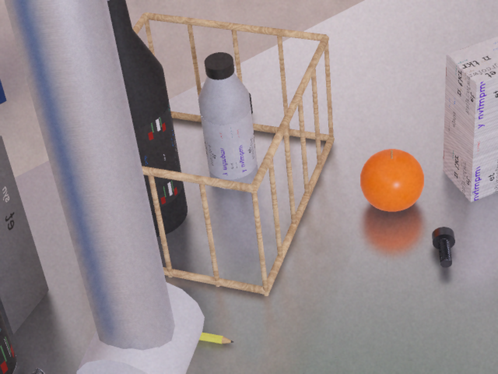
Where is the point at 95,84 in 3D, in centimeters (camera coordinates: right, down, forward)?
(-9.6, -6.4, 72.9)

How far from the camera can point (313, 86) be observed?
1213 millimetres

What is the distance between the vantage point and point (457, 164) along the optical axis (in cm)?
123.2

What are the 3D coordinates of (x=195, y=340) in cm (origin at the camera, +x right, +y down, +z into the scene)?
(-4.3, 12.4, 94.6)

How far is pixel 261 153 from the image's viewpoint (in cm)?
132.2

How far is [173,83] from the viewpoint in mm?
2837

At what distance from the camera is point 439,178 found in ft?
4.150

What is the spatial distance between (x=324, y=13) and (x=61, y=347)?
198.7 cm

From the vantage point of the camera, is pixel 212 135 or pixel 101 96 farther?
pixel 212 135

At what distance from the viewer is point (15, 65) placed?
9.683 ft

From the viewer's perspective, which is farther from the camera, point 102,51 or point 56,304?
point 56,304

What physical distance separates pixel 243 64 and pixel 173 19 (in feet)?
0.626

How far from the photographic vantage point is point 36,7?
0.683 metres

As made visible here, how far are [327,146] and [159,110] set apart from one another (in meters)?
0.243

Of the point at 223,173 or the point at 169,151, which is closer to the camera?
the point at 169,151

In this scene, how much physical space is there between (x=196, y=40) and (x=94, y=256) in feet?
7.136

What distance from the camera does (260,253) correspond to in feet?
3.683
